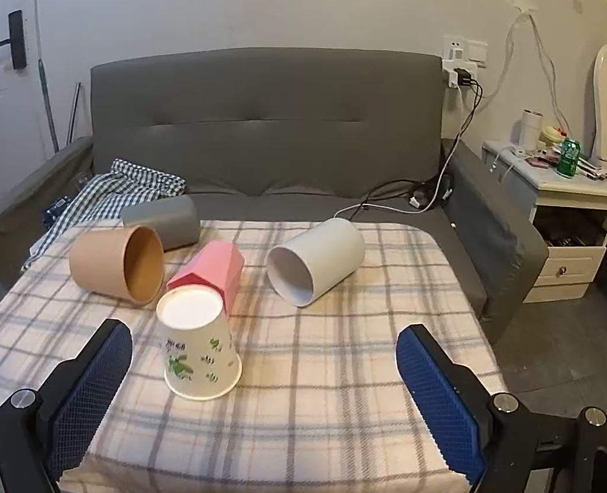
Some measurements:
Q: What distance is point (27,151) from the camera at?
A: The depth is 119.2 cm.
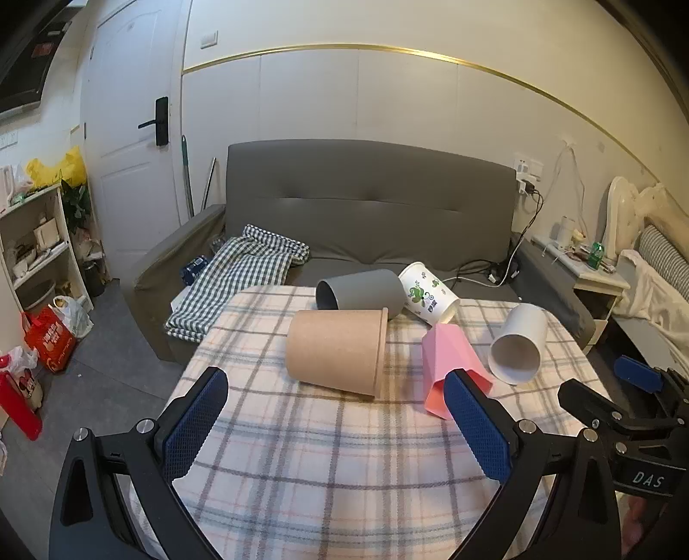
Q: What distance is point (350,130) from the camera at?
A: The depth is 86.9 cm.
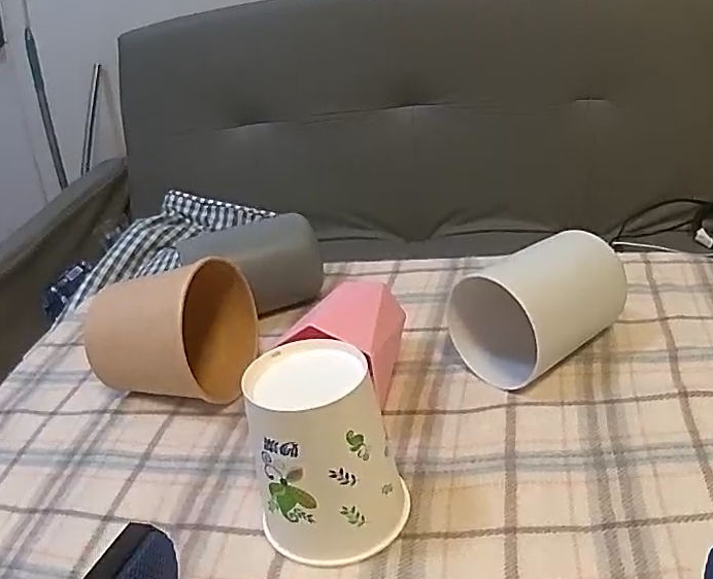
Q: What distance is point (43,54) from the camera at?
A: The depth is 125.8 cm.
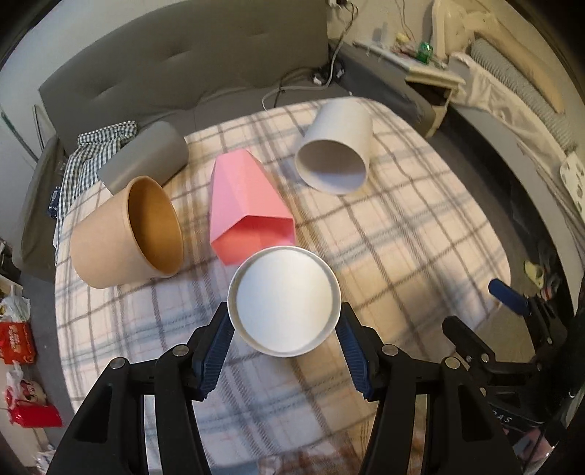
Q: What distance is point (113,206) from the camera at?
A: The depth is 12.7 cm.
